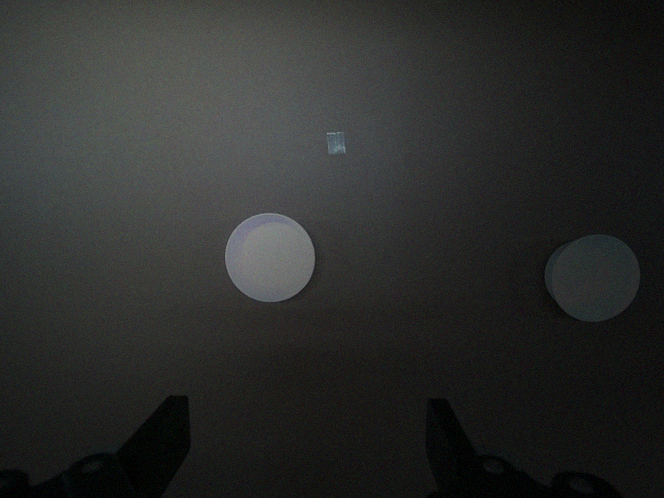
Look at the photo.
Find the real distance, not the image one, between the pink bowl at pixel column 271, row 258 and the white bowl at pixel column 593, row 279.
Approximately 0.458 metres.

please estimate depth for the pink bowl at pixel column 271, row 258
Approximately 0.559 metres.

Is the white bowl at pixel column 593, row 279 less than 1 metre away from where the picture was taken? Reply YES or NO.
YES.

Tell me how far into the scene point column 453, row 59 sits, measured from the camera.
Approximately 0.530 metres.

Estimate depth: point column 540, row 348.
Approximately 0.581 metres.

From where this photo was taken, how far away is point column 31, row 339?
Approximately 0.572 metres.

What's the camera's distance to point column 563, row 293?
Approximately 0.563 metres.

